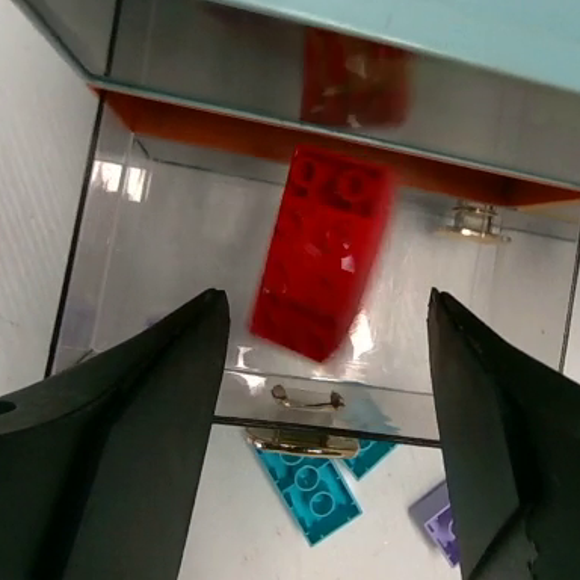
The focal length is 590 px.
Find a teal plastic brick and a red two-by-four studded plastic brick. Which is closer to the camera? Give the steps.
Teal plastic brick: pixel (310, 485), depth ≈ 30.6 cm
Red two-by-four studded plastic brick: pixel (337, 200), depth ≈ 16.9 cm
Comparison: 16.9 < 30.6
Closer: red two-by-four studded plastic brick
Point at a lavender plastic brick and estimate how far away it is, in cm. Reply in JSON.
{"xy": [431, 512], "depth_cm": 32.4}
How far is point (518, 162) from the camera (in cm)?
16.9
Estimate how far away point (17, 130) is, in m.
0.293
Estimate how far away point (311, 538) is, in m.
0.305
